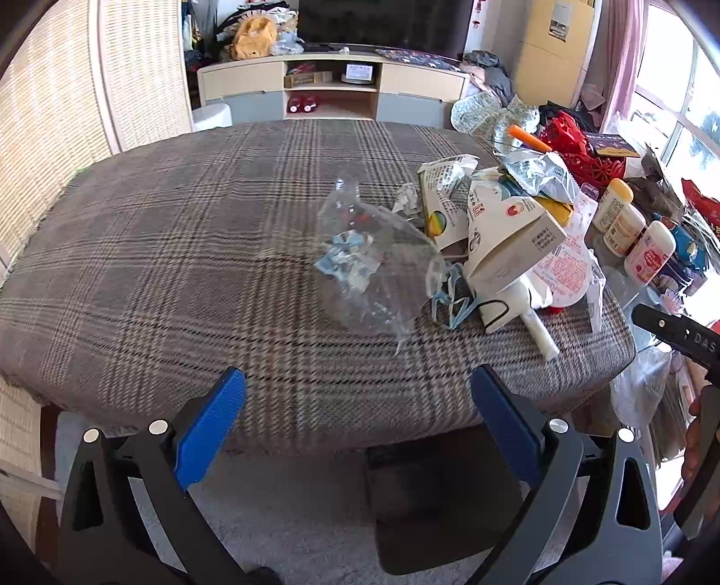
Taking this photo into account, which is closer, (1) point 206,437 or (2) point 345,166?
(1) point 206,437

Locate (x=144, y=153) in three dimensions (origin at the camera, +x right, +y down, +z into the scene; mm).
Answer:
(-442, -283, 389)

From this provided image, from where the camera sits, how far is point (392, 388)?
174 mm

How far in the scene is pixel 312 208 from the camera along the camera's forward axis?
28.1 centimetres

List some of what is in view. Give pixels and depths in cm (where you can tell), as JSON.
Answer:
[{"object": "folded white carton", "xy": [509, 238], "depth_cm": 14.7}, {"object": "plaid woven cloth", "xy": [179, 251], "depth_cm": 23.1}, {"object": "crumpled clear plastic bag", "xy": [373, 266]}]

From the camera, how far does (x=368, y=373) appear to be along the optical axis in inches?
7.06

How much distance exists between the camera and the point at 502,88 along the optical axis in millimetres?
1213

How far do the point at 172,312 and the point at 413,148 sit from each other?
41.4cm

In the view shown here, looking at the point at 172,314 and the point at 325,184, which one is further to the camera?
the point at 325,184

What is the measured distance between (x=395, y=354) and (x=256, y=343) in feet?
0.320

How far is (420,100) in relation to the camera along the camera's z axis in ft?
3.993

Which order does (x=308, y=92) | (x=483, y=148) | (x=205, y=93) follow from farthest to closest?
(x=308, y=92)
(x=205, y=93)
(x=483, y=148)

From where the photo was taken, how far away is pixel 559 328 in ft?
0.698

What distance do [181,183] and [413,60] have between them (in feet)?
4.479

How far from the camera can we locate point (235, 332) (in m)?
0.188

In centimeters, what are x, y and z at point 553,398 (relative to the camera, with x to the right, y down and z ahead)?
(16.5, 9.1, 18.3)

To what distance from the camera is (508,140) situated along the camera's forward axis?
1.175 metres

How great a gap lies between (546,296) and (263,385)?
216 millimetres
